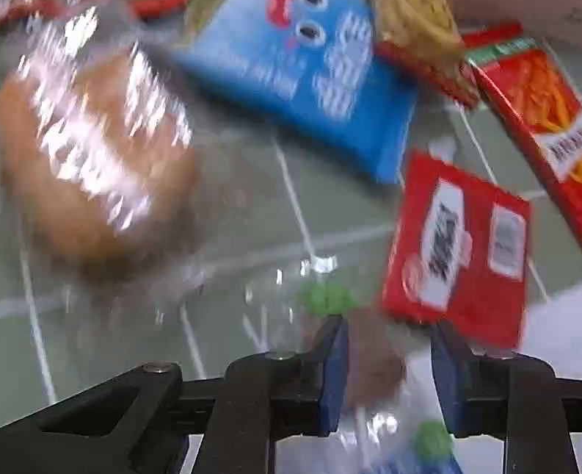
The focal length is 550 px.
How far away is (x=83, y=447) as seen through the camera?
71mm

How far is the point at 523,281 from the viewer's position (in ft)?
0.685

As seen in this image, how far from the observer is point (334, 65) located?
0.695ft

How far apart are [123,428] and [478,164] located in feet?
0.659

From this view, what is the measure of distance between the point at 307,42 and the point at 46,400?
0.534 ft

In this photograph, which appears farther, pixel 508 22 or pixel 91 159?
pixel 508 22

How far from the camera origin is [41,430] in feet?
0.249

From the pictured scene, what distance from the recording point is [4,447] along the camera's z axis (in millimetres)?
69

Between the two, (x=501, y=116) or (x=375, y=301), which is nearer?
(x=375, y=301)

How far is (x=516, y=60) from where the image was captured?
25.9 centimetres

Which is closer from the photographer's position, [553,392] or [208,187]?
[553,392]

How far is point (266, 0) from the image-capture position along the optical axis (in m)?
0.215

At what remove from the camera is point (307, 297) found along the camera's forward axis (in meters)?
0.187

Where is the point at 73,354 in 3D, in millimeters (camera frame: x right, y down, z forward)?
(-68, 36, 157)

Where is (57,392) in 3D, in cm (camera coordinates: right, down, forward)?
(-7.2, 4.7, 15.1)

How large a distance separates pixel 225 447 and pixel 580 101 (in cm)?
27.1

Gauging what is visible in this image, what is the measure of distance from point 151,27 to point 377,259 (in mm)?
121

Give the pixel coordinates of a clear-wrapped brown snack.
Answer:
(372, 363)
